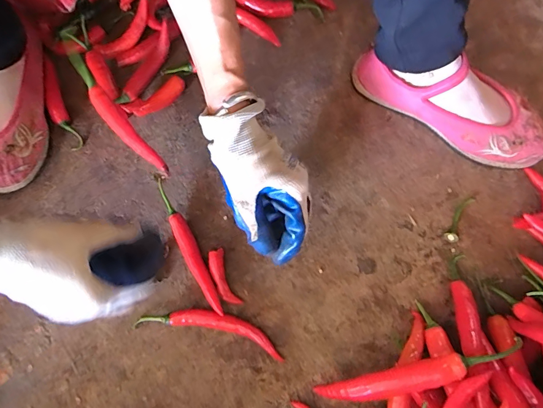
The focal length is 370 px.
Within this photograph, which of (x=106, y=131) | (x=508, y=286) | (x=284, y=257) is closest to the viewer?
(x=284, y=257)

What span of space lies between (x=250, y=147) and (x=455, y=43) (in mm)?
222

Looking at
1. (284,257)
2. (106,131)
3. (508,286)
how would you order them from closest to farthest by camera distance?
(284,257), (508,286), (106,131)

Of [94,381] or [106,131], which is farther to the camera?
[106,131]

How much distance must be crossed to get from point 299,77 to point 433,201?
0.733 feet

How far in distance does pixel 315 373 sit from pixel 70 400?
247mm

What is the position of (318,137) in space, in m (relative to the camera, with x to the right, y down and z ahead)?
(0.057, -0.080, 0.444)

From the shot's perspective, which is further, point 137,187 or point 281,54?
point 281,54

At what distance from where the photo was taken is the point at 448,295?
393mm

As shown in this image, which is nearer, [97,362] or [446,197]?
[97,362]

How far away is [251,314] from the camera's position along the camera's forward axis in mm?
392

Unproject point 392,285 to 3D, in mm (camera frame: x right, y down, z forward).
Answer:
(132, 88, 399)

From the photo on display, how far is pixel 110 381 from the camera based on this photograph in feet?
1.22

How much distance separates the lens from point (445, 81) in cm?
37.6

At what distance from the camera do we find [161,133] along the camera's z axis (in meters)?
0.44

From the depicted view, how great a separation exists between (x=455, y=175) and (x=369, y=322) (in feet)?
0.65

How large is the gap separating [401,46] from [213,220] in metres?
0.26

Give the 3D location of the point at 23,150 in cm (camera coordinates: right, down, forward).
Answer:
(-27.3, -5.9, 40.4)

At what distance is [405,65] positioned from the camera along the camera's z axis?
369mm

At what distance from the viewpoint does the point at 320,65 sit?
1.542 ft

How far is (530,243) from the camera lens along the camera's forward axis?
40.8 cm

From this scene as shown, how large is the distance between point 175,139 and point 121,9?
0.647 feet

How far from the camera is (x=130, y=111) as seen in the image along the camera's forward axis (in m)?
0.43
